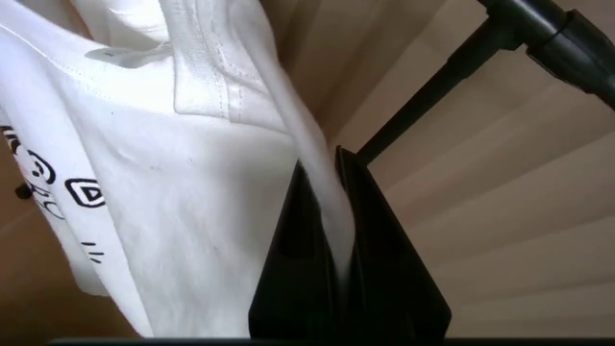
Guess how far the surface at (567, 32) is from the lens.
19.1cm
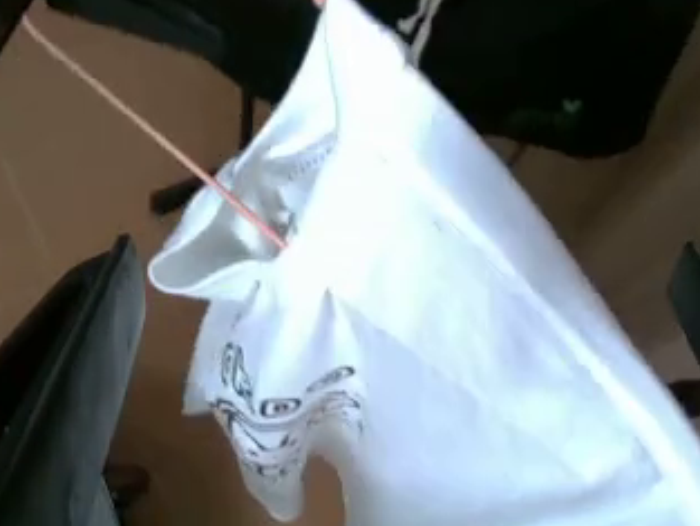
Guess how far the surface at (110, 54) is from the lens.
145.7cm
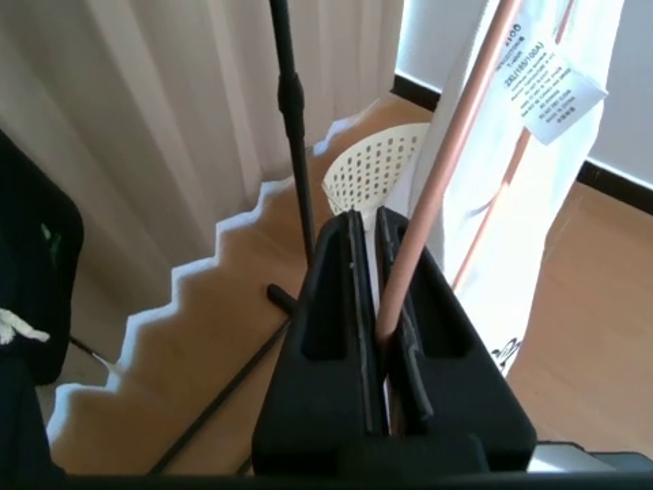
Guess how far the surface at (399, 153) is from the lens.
119.4cm
